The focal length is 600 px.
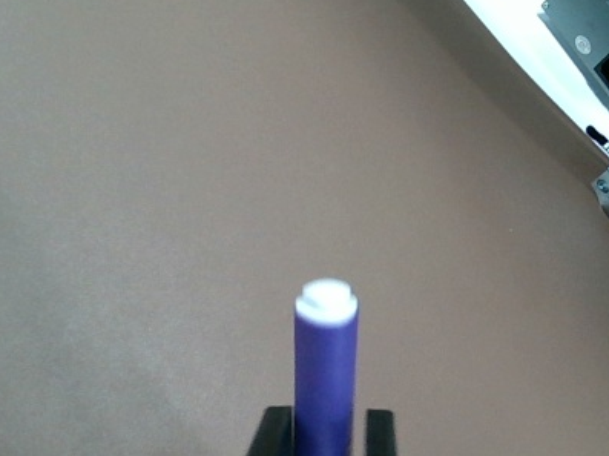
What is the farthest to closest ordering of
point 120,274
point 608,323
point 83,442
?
1. point 608,323
2. point 120,274
3. point 83,442

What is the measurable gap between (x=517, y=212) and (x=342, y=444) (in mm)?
280

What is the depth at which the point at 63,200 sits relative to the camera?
1.003 ft

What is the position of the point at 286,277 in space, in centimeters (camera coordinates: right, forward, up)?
(-0.9, 32.0, -2.6)

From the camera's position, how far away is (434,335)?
329 mm

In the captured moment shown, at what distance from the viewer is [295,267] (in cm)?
32.4

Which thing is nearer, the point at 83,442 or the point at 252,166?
the point at 83,442

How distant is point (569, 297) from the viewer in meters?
0.367

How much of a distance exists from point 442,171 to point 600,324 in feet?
0.466

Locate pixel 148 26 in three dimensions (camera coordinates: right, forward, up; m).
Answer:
(-0.093, 0.367, 0.121)

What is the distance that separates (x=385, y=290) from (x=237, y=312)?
8.4 centimetres

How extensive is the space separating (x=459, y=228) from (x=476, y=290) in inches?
1.65

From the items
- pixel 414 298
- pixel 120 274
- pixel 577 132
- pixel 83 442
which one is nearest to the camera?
pixel 83 442

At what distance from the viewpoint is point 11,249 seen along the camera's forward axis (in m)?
0.288

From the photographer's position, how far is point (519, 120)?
1.395ft

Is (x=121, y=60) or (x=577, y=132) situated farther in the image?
(x=577, y=132)

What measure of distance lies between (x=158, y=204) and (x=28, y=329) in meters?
0.085

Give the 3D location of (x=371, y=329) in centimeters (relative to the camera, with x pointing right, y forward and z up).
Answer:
(3.7, 32.0, -5.4)

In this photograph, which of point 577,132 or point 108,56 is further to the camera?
point 577,132

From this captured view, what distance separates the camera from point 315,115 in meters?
0.374

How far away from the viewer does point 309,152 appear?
14.17 inches

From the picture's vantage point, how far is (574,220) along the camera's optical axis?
0.396m

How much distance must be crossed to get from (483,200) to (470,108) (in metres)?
0.076
